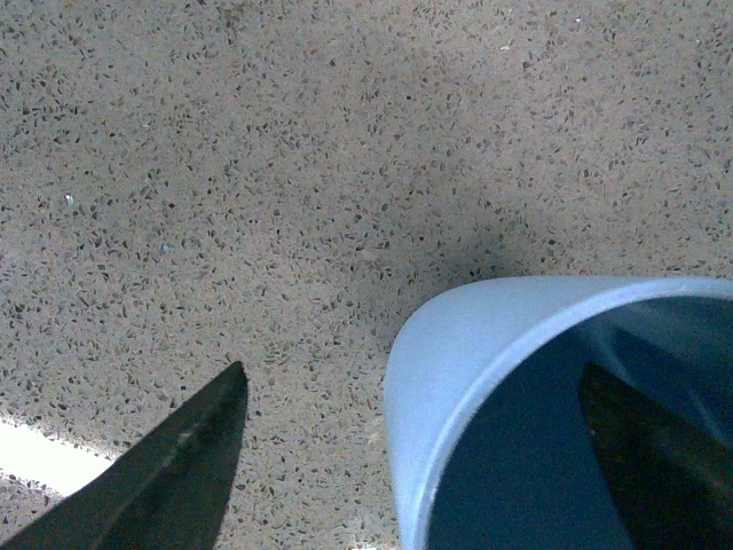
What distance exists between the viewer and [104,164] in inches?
6.30

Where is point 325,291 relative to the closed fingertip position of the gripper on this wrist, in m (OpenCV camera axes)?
(-0.023, -0.018, 0.061)

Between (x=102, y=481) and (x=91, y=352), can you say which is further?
(x=91, y=352)

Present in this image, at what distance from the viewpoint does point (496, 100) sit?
0.560 feet

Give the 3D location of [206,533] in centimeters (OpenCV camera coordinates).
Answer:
(-2.4, 3.9, 6.9)

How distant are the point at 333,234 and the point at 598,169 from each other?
0.338 feet

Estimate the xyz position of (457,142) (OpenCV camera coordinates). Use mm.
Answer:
(34, -51, 169)

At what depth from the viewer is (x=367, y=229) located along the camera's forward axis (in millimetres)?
165

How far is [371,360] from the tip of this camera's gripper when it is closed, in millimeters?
61

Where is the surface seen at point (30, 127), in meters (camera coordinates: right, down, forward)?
(-0.118, -0.054, 0.159)

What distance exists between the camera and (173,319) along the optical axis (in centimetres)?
15.9

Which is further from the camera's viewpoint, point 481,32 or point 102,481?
point 481,32

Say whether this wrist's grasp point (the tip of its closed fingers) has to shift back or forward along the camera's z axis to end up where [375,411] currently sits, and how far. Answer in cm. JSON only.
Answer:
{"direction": "forward", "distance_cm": 6.0}

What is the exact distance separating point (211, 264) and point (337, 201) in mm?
50

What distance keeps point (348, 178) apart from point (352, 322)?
0.170 ft

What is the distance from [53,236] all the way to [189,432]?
0.123 m

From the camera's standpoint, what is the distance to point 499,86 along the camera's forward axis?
17.1 centimetres

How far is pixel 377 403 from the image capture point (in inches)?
6.36

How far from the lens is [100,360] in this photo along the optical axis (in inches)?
6.18

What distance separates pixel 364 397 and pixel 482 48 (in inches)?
5.38

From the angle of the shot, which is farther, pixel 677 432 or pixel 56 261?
pixel 56 261

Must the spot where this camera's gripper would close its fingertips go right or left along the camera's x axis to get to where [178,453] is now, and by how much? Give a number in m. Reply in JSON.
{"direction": "left", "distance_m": 0.038}

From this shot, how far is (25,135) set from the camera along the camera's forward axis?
0.159 m

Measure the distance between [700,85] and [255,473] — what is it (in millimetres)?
222

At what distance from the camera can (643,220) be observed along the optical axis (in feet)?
0.563
